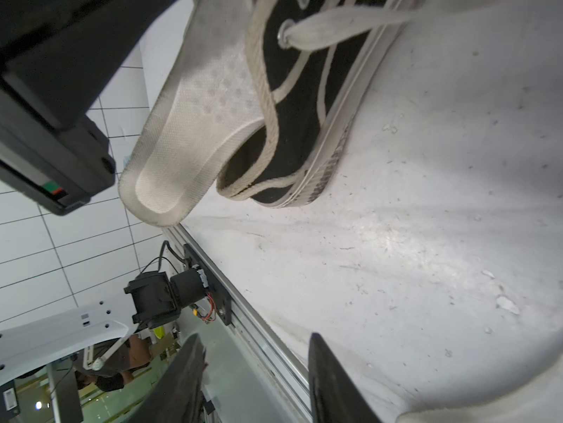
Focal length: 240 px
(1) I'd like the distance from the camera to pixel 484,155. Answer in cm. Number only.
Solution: 12.6
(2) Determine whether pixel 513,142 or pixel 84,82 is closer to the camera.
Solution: pixel 84,82
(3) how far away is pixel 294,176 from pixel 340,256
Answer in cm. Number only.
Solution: 9.6
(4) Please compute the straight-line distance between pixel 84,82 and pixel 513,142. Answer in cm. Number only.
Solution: 17.3
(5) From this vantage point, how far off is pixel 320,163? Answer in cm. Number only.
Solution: 15.0
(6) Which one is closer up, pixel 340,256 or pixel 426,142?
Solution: pixel 426,142
